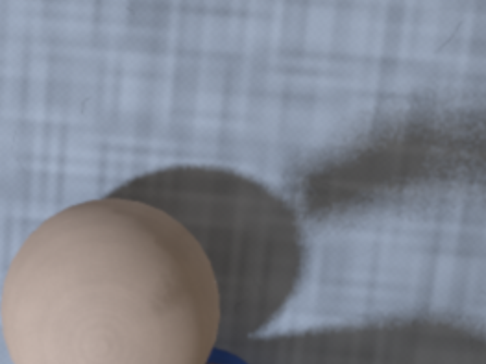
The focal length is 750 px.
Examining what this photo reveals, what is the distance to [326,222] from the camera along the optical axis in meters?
0.266

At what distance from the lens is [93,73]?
0.251 metres

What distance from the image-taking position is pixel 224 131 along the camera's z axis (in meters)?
0.258

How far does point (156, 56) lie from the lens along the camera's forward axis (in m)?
0.252

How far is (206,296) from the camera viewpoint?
0.217m

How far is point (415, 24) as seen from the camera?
259 millimetres

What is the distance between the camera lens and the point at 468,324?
0.277 meters
